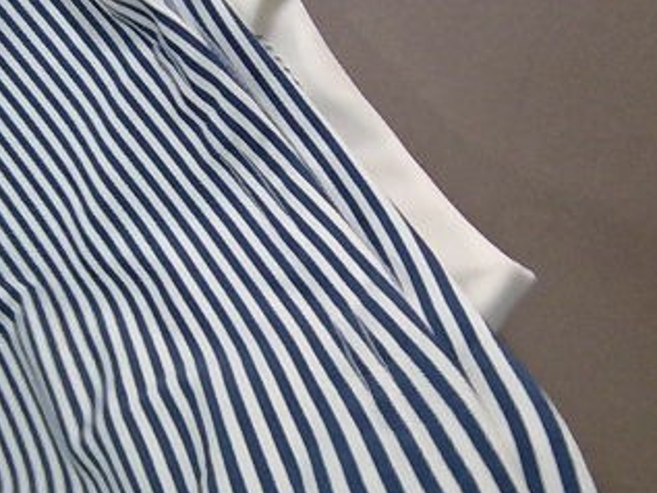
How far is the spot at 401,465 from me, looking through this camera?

23.4 cm

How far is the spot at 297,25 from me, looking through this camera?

32.8 cm

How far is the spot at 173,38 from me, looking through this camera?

33.3 cm

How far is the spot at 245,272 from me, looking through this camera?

29.9 cm

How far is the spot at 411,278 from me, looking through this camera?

28.7 cm

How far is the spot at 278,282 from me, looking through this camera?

29.2 cm

